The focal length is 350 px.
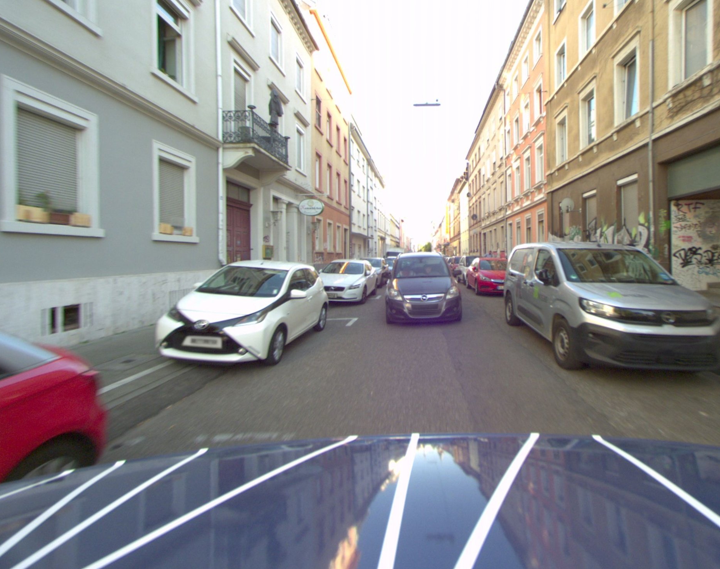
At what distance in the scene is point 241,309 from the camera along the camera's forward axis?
5.52 metres

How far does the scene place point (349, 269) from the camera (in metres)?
12.8

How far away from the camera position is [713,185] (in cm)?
650

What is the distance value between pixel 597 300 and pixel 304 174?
15.0 m

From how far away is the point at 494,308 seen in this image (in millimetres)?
10554

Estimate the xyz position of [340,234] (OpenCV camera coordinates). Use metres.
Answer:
(-1.13, -3.43, 24.58)

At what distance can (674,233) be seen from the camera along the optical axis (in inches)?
310

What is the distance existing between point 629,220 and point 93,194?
13.1 m

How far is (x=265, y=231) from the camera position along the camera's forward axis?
13.4m

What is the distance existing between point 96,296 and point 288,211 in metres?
9.85

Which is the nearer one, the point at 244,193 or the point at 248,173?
the point at 248,173

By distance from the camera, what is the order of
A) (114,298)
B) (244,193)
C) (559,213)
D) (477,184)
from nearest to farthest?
(114,298) < (244,193) < (559,213) < (477,184)

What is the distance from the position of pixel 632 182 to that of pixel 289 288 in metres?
10.1

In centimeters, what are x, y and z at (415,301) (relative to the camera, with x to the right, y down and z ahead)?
(118, 35, 723)

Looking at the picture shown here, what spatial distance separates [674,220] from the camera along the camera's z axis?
7.83 metres

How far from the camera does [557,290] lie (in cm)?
477

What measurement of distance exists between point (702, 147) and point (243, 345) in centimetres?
978

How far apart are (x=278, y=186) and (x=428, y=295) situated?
899 cm

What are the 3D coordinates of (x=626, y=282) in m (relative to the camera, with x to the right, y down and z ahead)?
(4.56, -0.02, 5.39)

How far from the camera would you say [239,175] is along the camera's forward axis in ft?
37.7

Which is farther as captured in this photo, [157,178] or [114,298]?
[157,178]

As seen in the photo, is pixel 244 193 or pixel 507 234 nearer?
pixel 244 193

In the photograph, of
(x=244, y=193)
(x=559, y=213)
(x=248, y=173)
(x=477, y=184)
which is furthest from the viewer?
(x=477, y=184)
